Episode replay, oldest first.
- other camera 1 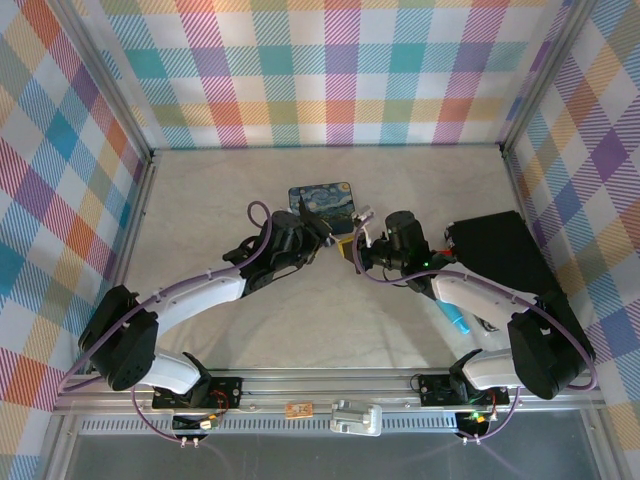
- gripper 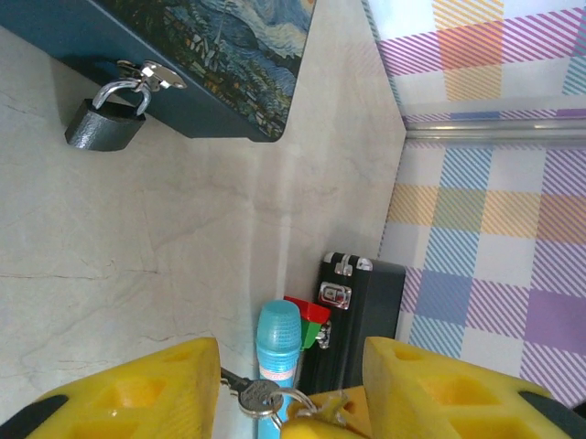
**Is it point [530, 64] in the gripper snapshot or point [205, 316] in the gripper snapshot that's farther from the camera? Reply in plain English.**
Depth comparison of point [530, 64] in the gripper snapshot and point [205, 316] in the gripper snapshot: the farther is point [530, 64] in the gripper snapshot.

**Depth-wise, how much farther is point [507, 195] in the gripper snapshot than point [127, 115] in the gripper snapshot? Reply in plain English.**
Along the viewing axis, point [507, 195] in the gripper snapshot lies beyond point [127, 115] in the gripper snapshot by 19 inches.

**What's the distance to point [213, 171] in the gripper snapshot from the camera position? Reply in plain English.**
From where the picture was taken, point [213, 171] in the gripper snapshot is about 11 inches away.

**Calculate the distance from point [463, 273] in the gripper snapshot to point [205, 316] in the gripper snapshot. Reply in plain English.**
Point [205, 316] in the gripper snapshot lies at a distance from point [463, 273] in the gripper snapshot of about 21 inches.

